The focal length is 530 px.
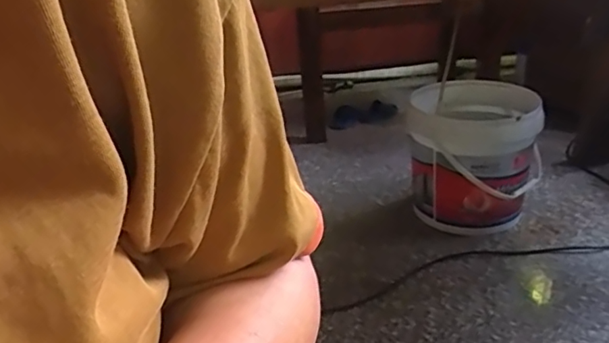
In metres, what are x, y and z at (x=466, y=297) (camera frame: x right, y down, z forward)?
(0.336, 0.261, 1.108)

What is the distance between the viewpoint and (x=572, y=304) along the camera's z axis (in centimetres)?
105.7

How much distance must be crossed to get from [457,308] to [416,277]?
12.4 centimetres

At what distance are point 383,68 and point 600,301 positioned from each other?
5.588 ft

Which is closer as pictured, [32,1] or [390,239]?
[32,1]

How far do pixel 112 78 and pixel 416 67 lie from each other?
2360 millimetres

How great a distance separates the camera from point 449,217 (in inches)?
50.79

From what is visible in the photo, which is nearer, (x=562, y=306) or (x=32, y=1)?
(x=32, y=1)

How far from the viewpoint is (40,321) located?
0.478 ft

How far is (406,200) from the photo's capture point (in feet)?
4.773

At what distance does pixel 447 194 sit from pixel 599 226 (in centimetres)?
38.4

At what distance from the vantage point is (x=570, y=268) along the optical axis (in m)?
1.159

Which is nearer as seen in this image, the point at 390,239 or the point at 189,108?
the point at 189,108

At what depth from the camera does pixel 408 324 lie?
1038 millimetres

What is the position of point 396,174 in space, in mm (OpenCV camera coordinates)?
(277, 9, 1603)

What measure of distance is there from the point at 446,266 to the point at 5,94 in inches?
45.27

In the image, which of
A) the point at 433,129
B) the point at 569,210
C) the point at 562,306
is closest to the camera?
the point at 562,306

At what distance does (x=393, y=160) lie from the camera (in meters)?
1.657

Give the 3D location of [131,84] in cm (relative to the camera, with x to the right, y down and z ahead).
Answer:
(-5.2, -2.6, 15.9)

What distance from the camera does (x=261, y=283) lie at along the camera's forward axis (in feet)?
0.807

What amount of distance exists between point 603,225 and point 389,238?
1.702ft

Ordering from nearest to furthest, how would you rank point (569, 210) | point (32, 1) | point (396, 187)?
point (32, 1) → point (569, 210) → point (396, 187)

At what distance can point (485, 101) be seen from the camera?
138.7 centimetres
